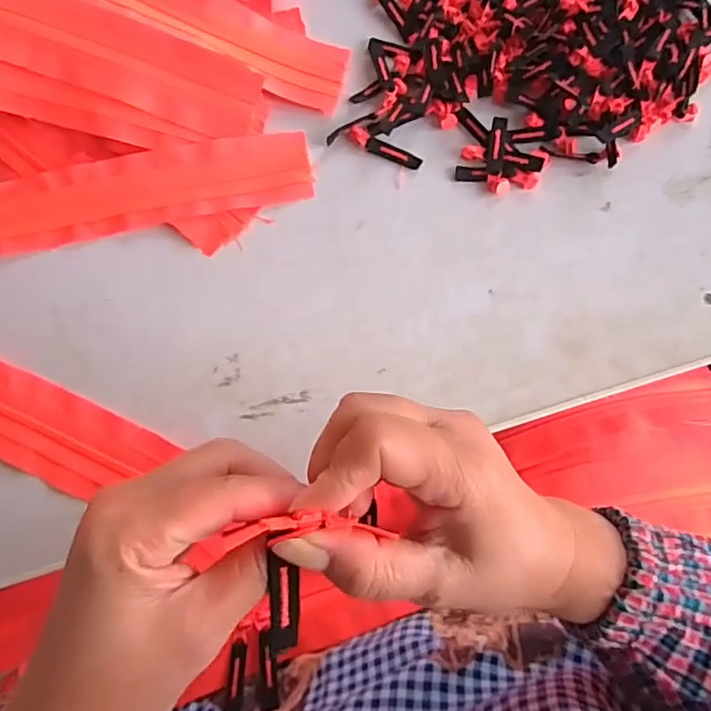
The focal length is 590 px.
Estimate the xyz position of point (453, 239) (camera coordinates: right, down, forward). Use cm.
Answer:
(7.6, -9.0, 44.4)

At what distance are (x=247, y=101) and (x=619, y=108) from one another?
296mm

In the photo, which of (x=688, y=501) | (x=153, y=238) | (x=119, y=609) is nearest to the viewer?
(x=119, y=609)

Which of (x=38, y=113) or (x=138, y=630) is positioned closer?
(x=138, y=630)

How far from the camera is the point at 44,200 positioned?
472mm

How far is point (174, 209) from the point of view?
1.515 ft

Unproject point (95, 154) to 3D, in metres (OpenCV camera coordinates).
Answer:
(-0.212, -0.166, 0.473)

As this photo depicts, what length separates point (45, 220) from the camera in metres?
0.473

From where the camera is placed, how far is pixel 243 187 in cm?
46.5

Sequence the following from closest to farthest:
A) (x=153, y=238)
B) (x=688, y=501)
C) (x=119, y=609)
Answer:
(x=119, y=609) < (x=688, y=501) < (x=153, y=238)

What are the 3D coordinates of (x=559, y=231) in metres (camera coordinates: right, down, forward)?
(0.158, -0.097, 0.442)

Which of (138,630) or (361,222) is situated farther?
(361,222)

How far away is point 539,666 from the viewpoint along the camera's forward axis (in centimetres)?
34.3

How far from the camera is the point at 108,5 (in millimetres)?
435

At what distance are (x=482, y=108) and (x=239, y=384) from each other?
289mm

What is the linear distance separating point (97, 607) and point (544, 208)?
39.0cm

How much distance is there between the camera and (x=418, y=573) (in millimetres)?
216

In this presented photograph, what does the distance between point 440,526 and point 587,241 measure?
0.986 ft

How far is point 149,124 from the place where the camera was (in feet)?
1.492

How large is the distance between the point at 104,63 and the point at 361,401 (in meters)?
0.374

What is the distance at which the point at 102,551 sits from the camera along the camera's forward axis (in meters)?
0.200

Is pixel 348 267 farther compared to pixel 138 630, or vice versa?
pixel 348 267

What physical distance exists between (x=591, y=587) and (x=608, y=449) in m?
0.206
